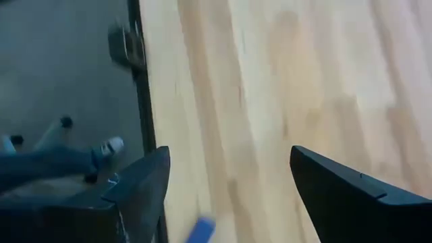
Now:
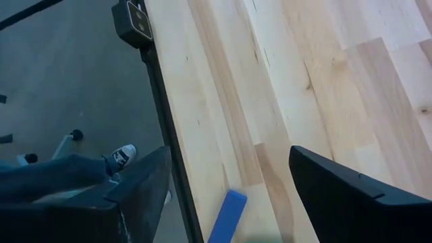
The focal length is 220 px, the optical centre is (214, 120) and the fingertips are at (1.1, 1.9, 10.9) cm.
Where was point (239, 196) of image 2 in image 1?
[209, 222]
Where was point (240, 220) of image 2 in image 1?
out of view
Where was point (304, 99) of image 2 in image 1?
[278, 142]
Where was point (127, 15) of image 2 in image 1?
[121, 38]
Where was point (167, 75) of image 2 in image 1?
[155, 104]
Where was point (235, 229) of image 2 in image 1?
out of view
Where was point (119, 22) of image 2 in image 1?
[114, 44]
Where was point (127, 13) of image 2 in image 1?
[122, 36]
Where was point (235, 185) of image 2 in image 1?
[205, 212]
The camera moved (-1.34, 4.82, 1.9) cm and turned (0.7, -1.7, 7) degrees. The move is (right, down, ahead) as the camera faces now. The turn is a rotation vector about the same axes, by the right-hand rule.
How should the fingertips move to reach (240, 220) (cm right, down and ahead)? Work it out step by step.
In image 1: out of view, so can't triangulate
Estimated depth ≈ 27.5 cm
Right of the camera = (x − centre x) × depth / focal length = (240 − 214) × 27.5 / 220 = 3.2 cm
Down from the camera = (y − centre y) × depth / focal length = (220 − 120) × 27.5 / 220 = 12.5 cm
Offset = (right, down, depth) − fingertips = (3.2, 12.5, 27.5) − (1.1, 1.9, 10.9) = (2.1, 10.6, 16.6) cm
If I closed now, would that point be between the fingertips? no
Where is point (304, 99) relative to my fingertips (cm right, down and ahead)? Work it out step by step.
In image 1: (278, 142)
Lens distortion: small
Without the rotation = (278, 142) rotated by (-0.7, 1.7, -7) degrees = (288, 136)
Disparity in y = 136 − 99 = 37 px
Pixels from centre = 136 − 120 = 16 px
Depth = (focal length × move down − pixels from centre × move ahead) / disparity = (220 × 4.82 − 16 × 1.9) / 37 = (1060.4 − 30.4) / 37 = 1030 / 37 = 27.8 cm
Right of the camera = (x − centre x) × depth / focal length = (304 − 214) × 27.8 / 220 = 11.4 cm
Down from the camera = (y − centre y) × depth / focal length = (99 − 120) × 27.8 / 220 = -2.7 cm
Offset = (right, down, depth) − fingertips = (11.4, -2.7, 27.8) − (1.1, 1.9, 10.9) = (10.3, -4.6, 16.9) cm
If I closed now, would that point be between the fingertips? no
